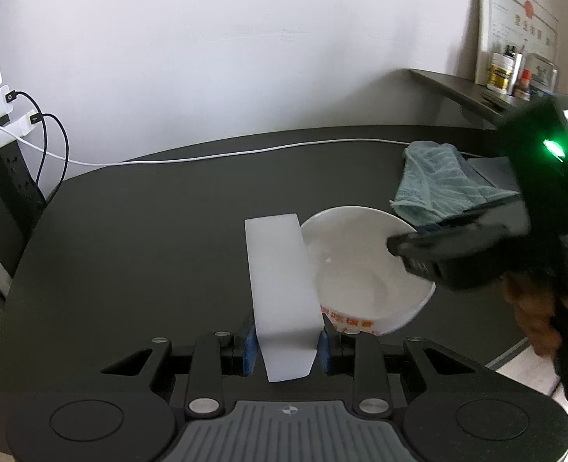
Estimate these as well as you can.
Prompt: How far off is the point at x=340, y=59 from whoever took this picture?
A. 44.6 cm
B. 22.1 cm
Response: A. 44.6 cm

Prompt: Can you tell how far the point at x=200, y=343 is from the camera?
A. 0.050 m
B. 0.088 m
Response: B. 0.088 m

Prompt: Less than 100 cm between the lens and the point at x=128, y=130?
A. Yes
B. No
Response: A. Yes

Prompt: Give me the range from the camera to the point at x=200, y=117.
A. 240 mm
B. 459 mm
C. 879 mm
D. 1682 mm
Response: B. 459 mm

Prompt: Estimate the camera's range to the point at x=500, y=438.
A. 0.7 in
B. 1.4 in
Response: B. 1.4 in

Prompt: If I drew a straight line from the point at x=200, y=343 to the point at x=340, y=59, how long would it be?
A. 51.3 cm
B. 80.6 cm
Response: A. 51.3 cm

